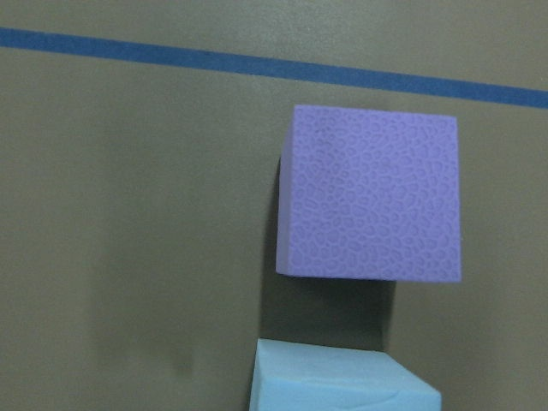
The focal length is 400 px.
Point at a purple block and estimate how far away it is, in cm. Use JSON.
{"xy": [370, 175], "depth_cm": 13.9}
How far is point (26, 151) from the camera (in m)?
0.19
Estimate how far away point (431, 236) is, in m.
0.14
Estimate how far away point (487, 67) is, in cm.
21.5
